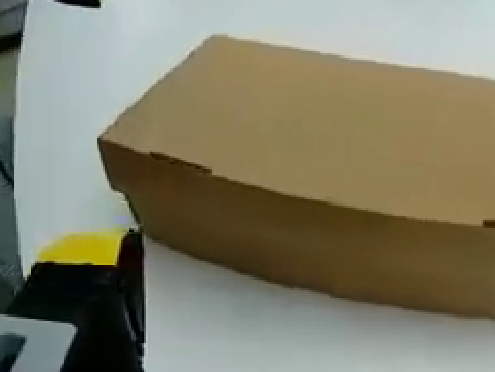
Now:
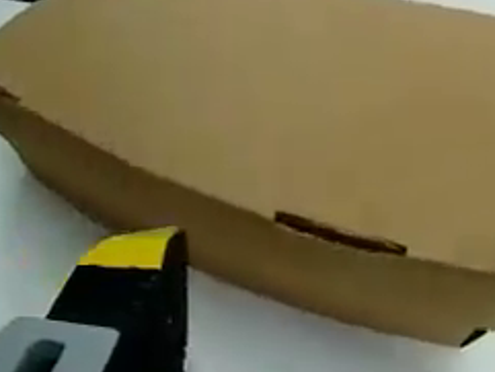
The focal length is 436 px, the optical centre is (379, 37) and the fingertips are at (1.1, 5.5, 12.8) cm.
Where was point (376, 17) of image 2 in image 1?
[445, 89]
